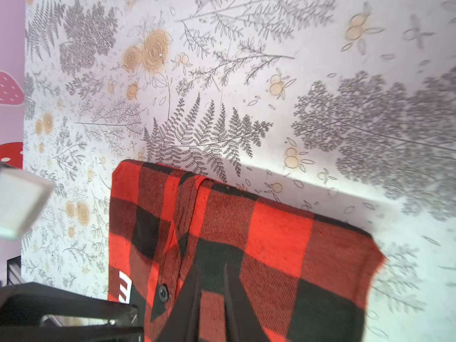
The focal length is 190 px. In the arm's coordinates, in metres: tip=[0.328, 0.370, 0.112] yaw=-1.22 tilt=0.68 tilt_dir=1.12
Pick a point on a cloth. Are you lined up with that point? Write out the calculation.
Cloth: pixel (183, 220)
Spot straight below the gripper: (250, 236)
Error right in the picture ≈ -0.060 m
Error up in the picture ≈ 0.006 m
Picture right, in the arm's axes = (cos(yaw), sin(yaw)) = (cos(-1.22), sin(-1.22)) = (0.344, -0.939)
Picture up, in the arm's axes = (-sin(yaw), cos(yaw)) = (0.939, 0.344)
Move = error right × picture right + error up × picture up = -0.060 × (0.344, -0.939) + 0.006 × (0.939, 0.344) = (-0.015, 0.058) m
Goal = tip + move = (0.328, 0.370) + (-0.015, 0.058) = (0.313, 0.428) m
Distance to move = √((-0.015)² + 0.058²) = 0.060 m
Lined up (within 0.02 m)? 0.060 ≥ 0.02, so no
